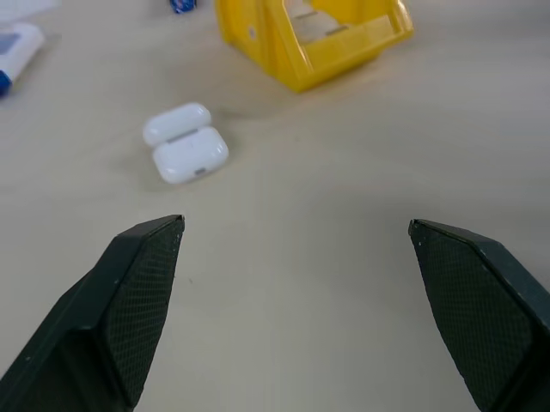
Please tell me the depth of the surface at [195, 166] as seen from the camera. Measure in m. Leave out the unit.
0.24

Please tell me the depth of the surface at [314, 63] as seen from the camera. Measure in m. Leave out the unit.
0.28

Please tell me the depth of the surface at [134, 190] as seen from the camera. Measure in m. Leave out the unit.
0.24

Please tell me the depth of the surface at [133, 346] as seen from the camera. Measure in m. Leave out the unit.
0.07

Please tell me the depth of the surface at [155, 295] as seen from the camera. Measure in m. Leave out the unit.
0.08

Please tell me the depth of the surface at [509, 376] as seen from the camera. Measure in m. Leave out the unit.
0.06

